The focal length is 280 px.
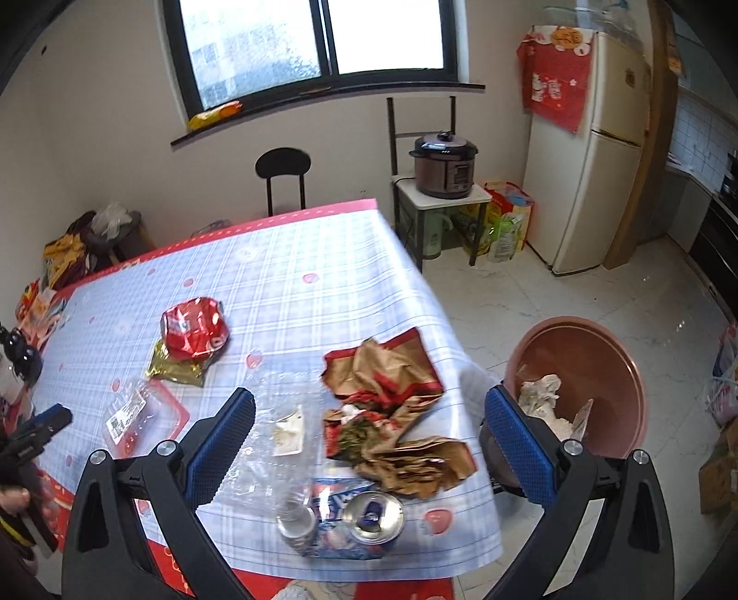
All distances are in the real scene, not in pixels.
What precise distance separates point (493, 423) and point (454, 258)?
60.48 inches

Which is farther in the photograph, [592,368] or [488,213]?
[488,213]

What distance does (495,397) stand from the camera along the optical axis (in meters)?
0.10

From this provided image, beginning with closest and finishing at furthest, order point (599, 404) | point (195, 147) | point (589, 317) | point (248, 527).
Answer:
point (248, 527) < point (599, 404) < point (195, 147) < point (589, 317)

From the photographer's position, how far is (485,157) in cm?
139.2

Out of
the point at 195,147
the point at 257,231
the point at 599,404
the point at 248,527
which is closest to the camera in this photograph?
the point at 248,527

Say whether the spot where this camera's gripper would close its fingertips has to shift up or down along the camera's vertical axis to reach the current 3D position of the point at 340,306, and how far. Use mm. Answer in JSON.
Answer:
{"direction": "up", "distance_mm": 38}

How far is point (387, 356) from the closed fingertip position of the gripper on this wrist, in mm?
124

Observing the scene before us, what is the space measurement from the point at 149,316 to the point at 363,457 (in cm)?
49.1

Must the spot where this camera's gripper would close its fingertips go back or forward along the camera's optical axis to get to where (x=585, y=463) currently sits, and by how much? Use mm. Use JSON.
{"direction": "back", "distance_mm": 77}

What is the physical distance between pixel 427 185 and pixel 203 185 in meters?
1.08

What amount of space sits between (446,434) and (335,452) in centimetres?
10.1

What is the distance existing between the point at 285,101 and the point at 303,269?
1.05 metres

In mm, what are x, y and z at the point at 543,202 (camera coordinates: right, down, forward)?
(979, -581, 1282)

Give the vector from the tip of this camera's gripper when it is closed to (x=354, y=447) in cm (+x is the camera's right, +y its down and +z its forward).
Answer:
(-1.3, 8.5, 9.6)

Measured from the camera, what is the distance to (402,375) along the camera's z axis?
244mm

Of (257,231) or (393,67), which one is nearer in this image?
(257,231)

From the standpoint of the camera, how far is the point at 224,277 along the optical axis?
0.48m

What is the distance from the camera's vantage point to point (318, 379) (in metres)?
0.32

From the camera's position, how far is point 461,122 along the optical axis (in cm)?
122.0

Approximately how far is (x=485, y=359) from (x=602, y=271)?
1144 millimetres

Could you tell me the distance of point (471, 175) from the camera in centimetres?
108.0

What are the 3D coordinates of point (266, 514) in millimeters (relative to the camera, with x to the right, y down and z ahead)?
(-103, 212, 220)

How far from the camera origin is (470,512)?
0.611 feet

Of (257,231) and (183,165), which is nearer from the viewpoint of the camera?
(257,231)

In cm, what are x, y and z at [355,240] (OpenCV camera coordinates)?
(-2.1, -11.8, 49.6)

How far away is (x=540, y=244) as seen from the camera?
1.42 metres
